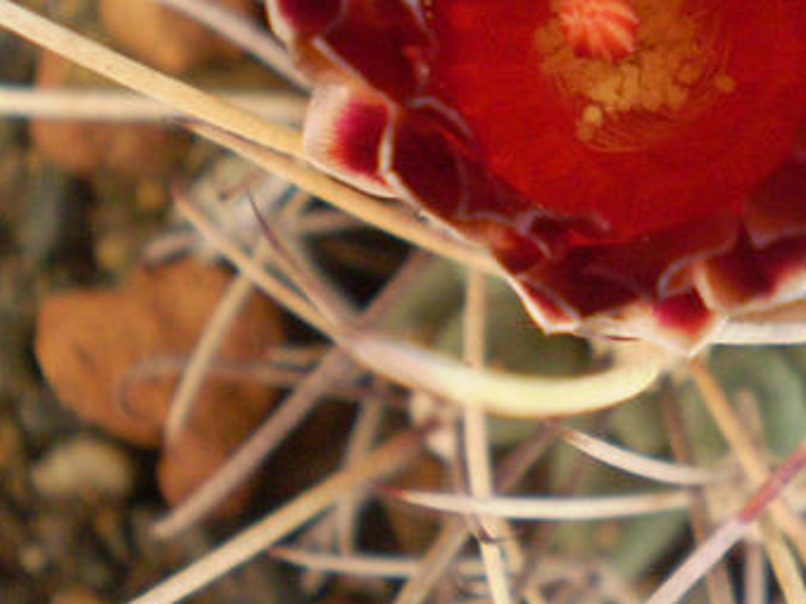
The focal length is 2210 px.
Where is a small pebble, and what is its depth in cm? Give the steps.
Location: (143, 336)
Edge pixels: (43, 303), (260, 417)
Span in the image = sqrt((260 - 43)**2 + (417 - 303)**2) = 245 px
True span ~ 1.3 cm
Depth = focal length * true span / span in the image = 2210 * 1.3 / 245 = 11.7 cm
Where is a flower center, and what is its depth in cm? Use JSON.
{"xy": [628, 55], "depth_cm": 8.8}
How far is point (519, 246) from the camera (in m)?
0.076
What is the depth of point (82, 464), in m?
0.121
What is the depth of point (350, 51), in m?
0.076
